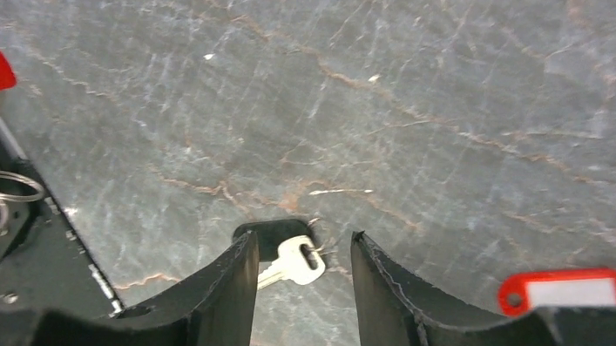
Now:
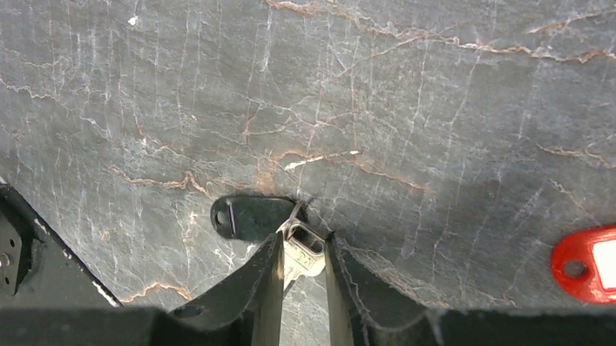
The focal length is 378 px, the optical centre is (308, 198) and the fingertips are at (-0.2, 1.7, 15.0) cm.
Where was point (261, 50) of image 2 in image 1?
[312, 103]
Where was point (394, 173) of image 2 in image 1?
[396, 211]
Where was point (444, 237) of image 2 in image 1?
[425, 265]
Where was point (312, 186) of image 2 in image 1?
[329, 211]
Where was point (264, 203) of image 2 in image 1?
[284, 218]
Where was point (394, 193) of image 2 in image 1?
[393, 227]
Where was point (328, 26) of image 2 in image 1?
[368, 98]
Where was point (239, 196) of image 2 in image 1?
[263, 209]
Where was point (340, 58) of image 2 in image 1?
[372, 122]
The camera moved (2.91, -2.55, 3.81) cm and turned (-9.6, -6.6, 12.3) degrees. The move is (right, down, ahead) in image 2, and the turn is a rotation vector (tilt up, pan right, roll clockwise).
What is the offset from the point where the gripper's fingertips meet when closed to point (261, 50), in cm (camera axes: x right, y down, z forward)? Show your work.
Match in image 1: (312, 103)
Lens distortion: small
Without the rotation = (312, 103) rotated by (9.6, 6.6, -12.3) degrees = (328, 28)
Disparity in x = 328 - 261 = 67 px
Pixels from centre = 328 - 308 = 20 px
Depth = (focal length * move right - pixels from centre * move ahead) / disparity = (378 * 2.91 - 20 * 3.81) / 67 = (1099.98 - 76.2) / 67 = 1023.78 / 67 = 15.3 cm
Right of the camera = (x - centre x) * depth / focal length = (261 - 308) * 15.3 / 378 = -1.9 cm
Down from the camera = (y - centre y) * depth / focal length = (50 - 198) * 15.3 / 378 = -6.0 cm
Offset = (right, down, depth) - fingertips = (-1.9, -6.0, 15.3) - (-0.2, 1.7, 15.0) = (-1.7, -7.7, 0.3) cm
Is that point where the fingertips would close? no
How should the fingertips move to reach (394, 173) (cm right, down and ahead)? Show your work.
Match in image 1: (396, 211)
Lens distortion: small
Without the rotation = (396, 211) rotated by (9.6, 6.6, -12.3) degrees = (438, 122)
Disparity in y = 122 - 173 = -51 px
Pixels from centre = 122 - 198 = -76 px
Depth = (focal length * move down - pixels from centre * move ahead) / disparity = (378 * (-2.55) - (-76) * 3.81) / (-51) = (-963.9 - (-289.56)) / (-51) = -674.34 / (-51) = 13.2 cm
Right of the camera = (x - centre x) * depth / focal length = (394 - 308) * 13.2 / 378 = 3.0 cm
Down from the camera = (y - centre y) * depth / focal length = (173 - 198) * 13.2 / 378 = -0.9 cm
Offset = (right, down, depth) - fingertips = (3.0, -0.9, 13.2) - (-0.2, 1.7, 15.0) = (3.2, -2.6, -1.8) cm
Is that point where the fingertips would close? no
